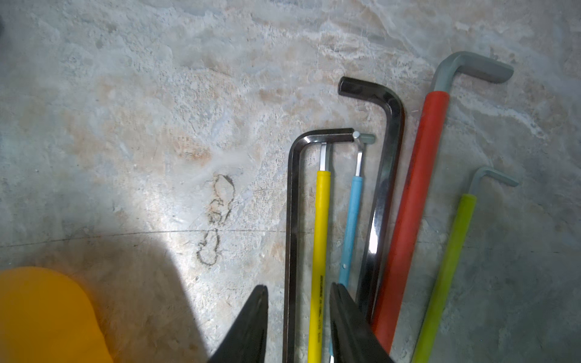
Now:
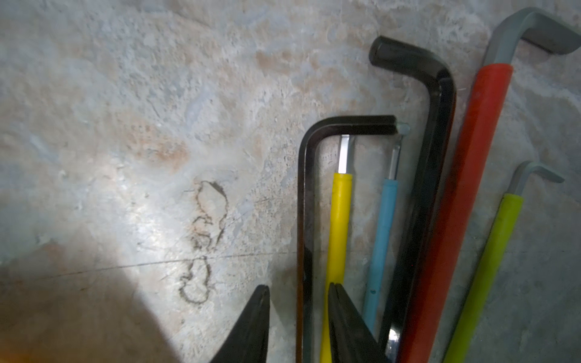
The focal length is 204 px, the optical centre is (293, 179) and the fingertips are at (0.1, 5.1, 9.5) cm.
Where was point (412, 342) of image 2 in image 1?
[379, 316]
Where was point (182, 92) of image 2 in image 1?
[210, 116]
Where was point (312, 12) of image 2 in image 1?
[297, 64]
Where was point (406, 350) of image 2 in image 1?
[375, 324]
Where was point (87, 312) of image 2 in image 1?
[135, 262]
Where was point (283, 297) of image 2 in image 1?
[271, 267]
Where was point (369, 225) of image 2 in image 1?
[342, 214]
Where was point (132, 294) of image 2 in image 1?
[165, 253]
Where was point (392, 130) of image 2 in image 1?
[354, 140]
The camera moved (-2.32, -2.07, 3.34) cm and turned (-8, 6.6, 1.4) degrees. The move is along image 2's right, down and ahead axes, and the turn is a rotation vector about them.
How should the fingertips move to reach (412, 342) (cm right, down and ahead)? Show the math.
Match in image 1: (379, 316)
Lens distortion: small
Corrected for the turn = (379, 316) rotated by (8, -6.6, -1.4) degrees = (350, 272)
Parallax in y = 272 - 342 = -70 px
Pixels from centre = 272 - 179 = 93 px
Depth = (focal length * move down - pixels from centre * move ahead) / parallax = (204 * (-2.07) - 93 * 3.34) / (-70) = (-422.28 - 310.62) / (-70) = -732.9 / (-70) = 10.5 cm
Right of the camera: about 6.1 cm
Down from the camera: about 7.8 cm
From the fingertips = (right, down, depth) - fingertips = (6.1, 7.8, 10.5) - (0.1, 5.1, 9.5) = (6.0, 2.7, 1.0) cm
Between the fingers? no
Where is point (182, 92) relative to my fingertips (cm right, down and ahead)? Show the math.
Match in image 1: (210, 116)
Lens distortion: small
Corrected for the turn = (210, 116) rotated by (8, -6.6, -1.4) degrees = (173, 81)
Parallax in y = 81 - 92 = -11 px
Pixels from centre = 81 - 179 = -98 px
Depth = (focal length * move down - pixels from centre * move ahead) / parallax = (204 * (-2.07) - (-98) * 3.34) / (-11) = (-422.28 - (-327.32)) / (-11) = -94.96 / (-11) = 8.6 cm
Right of the camera: about -4.7 cm
Down from the camera: about -3.5 cm
From the fingertips = (right, down, depth) - fingertips = (-4.7, -3.5, 8.6) - (0.1, 5.1, 9.5) = (-4.8, -8.6, -0.9) cm
Between the fingers? no
